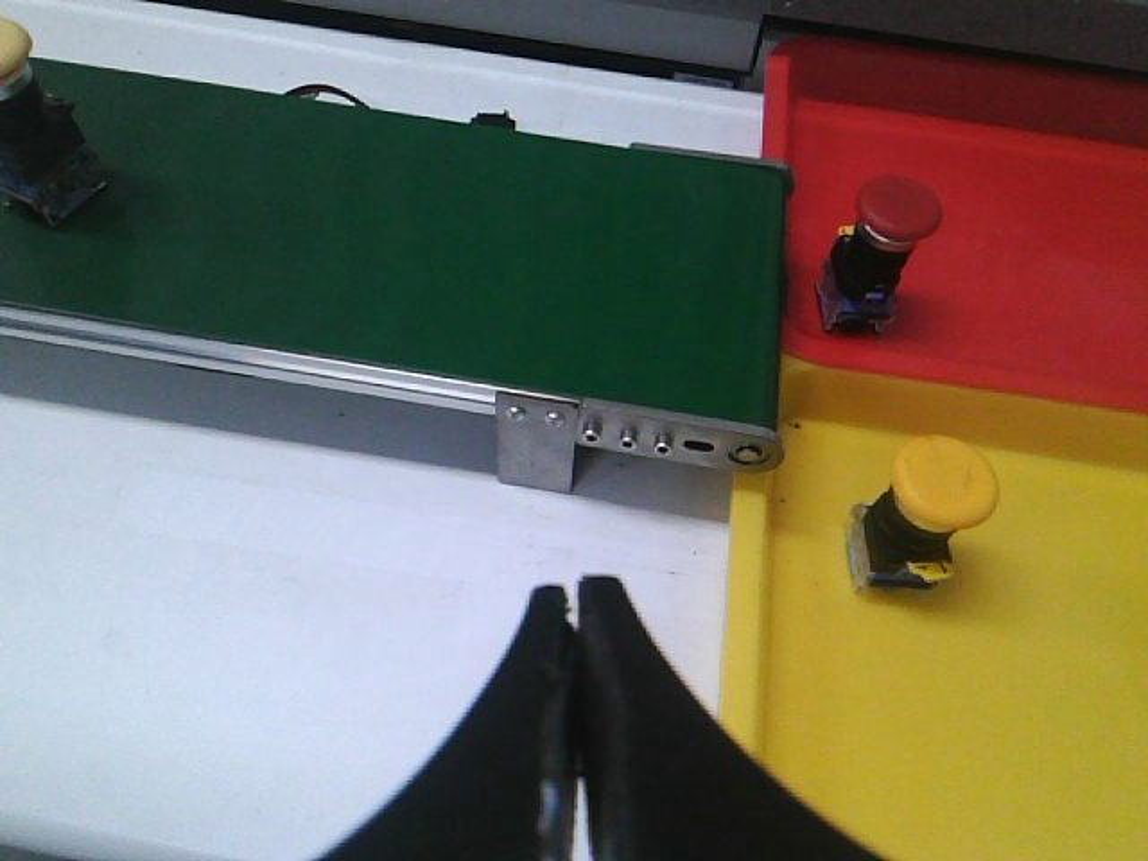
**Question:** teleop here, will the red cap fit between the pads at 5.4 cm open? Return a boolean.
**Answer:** True

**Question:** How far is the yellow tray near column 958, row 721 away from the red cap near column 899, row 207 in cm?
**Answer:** About 21.8 cm

